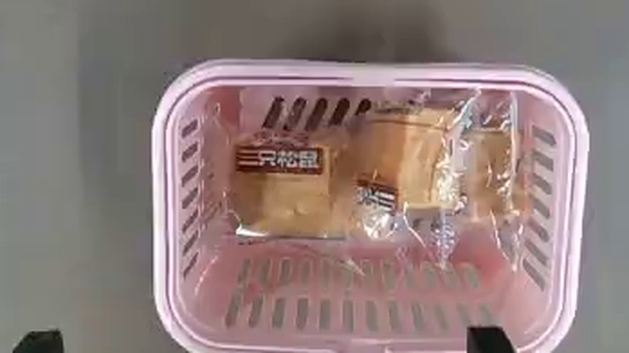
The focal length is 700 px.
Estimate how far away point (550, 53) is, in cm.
57.8
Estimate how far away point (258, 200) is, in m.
0.51
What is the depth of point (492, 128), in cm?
48.7
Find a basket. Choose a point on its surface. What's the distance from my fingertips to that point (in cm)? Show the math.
Where the fingertips would meet: pixel (272, 334), depth ~ 15.6 cm
Basket: pixel (363, 330), depth ~ 49.0 cm
Ahead = object depth - fingertip depth = 49.0 - 15.6 = 33.4 cm
Right of the fingertips ~ 4.6 cm
Down from the fingertips ~ 11.5 cm
Distance = sqrt(ahead**2 + right**2 + down**2) = sqrt(33.4**2 + 4.6**2 + 11.5**2) = 35.6 cm
